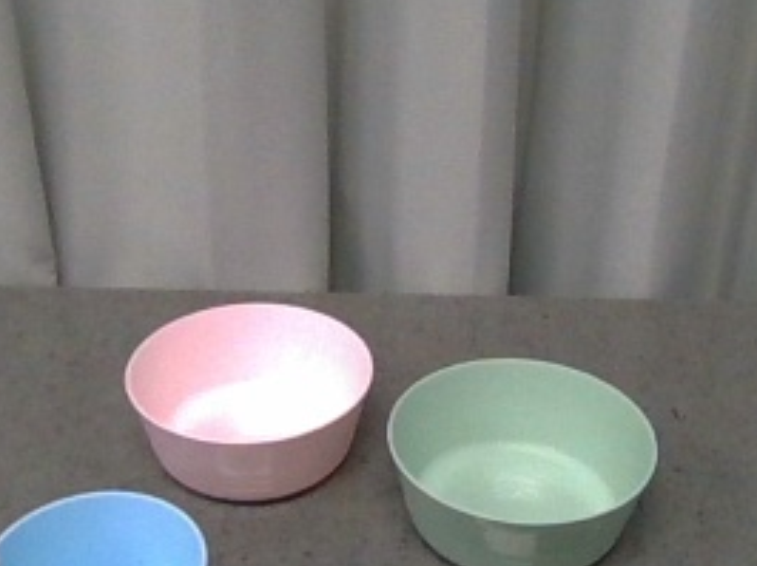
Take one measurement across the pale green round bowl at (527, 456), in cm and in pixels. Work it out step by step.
Actual size ≈ 11.3 cm
Edge pixels: (399, 470), (653, 470)
Size in pixels = 653 - 399 = 254 px
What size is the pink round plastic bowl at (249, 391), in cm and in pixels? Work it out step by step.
Actual size ≈ 11.3 cm
Edge pixels: (132, 402), (362, 402)
Size in pixels = 362 - 132 = 230 px
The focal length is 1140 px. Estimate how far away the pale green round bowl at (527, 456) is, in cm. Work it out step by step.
Distance = focal length * actual size / size in pixels = 1140 * 11.3 / 254 = 50.7 cm
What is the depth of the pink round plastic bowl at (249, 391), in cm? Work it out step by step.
Distance = focal length * actual size / size in pixels = 1140 * 11.3 / 230 = 56.0 cm
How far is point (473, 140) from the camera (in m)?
0.659
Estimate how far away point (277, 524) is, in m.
0.522
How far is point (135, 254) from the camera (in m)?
0.711
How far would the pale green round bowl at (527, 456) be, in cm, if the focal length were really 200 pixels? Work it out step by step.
Distance = focal length * actual size / size in pixels = 200 * 11.3 / 254 = 8.9 cm
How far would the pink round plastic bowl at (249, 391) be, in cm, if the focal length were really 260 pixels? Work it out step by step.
Distance = focal length * actual size / size in pixels = 260 * 11.3 / 230 = 12.8 cm
